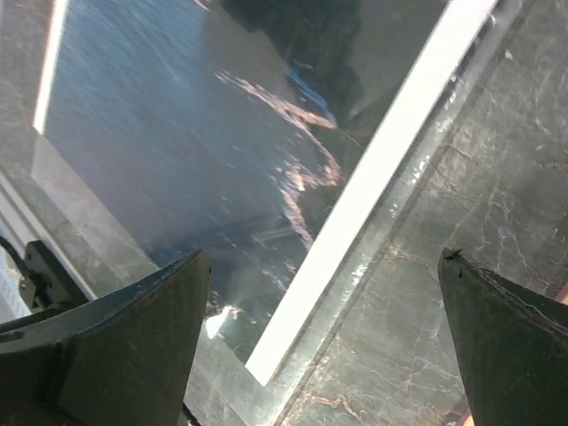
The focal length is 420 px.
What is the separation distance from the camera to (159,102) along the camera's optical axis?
0.27 meters

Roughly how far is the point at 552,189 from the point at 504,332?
0.263 feet

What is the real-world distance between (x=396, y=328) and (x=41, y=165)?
34.2 cm

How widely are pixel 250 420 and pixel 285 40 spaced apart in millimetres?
223

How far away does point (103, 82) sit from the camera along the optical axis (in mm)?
307

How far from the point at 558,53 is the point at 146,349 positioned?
160 mm

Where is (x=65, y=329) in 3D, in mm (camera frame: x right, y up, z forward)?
(-42, -22, 85)

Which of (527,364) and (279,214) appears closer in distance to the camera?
(527,364)

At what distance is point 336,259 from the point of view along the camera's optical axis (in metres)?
0.20

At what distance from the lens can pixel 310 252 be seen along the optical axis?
213 millimetres

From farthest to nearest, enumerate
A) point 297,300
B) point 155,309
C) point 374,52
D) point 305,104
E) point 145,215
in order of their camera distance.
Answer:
point 145,215
point 297,300
point 305,104
point 374,52
point 155,309

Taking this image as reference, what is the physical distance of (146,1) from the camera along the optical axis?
10.53 inches

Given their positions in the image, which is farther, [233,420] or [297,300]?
[233,420]

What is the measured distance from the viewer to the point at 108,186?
32.2cm

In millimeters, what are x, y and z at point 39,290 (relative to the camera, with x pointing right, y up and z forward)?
(-220, -70, 401)

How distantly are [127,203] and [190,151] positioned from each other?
0.258 ft

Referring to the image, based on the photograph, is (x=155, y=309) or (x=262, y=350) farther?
(x=262, y=350)

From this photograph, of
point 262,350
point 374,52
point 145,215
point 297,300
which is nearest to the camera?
point 374,52

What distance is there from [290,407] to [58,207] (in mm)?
267

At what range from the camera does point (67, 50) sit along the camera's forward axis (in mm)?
332

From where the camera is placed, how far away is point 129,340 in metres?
0.09

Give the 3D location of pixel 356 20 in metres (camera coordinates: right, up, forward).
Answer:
(0.032, 0.085, 0.181)

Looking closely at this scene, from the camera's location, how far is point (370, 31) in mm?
178
